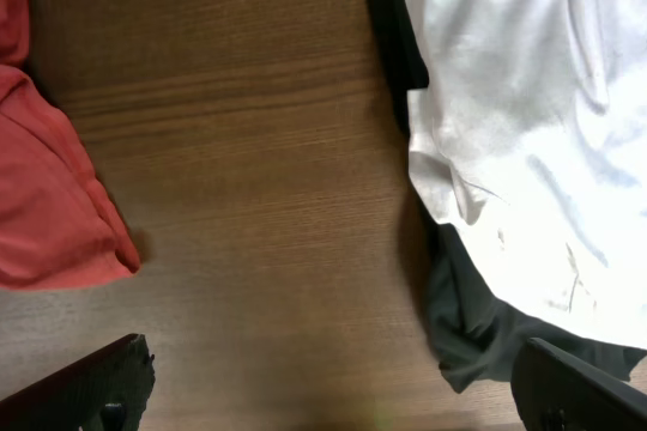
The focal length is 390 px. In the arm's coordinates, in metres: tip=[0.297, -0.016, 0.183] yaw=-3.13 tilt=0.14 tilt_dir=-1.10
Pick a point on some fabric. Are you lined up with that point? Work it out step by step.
Fabric: pixel (41, 238)
Going straight down, the gripper lands at: (350, 182)
Offset right in the image ≈ -0.250 m
Offset up in the image ≈ -0.053 m
Image right, in the arm's axes = (cos(yaw), sin(yaw)) = (cos(-3.13), sin(-3.13)) = (-1.000, -0.012)
Image up, in the arm's axes = (-sin(yaw), cos(yaw)) = (0.012, -1.000)
Move = offset right * image right + offset up * image up = -0.250 * (-1.000, -0.012) + (-0.053) * (0.012, -1.000) = (0.249, 0.056) m
Target = tip + move = (0.297, -0.016) + (0.249, 0.056) = (0.546, 0.040) m
Length of the move = sqrt(0.249^2 + 0.056^2) = 0.255 m
Lined up (within 0.02 m)? 0.255 >= 0.02, so no
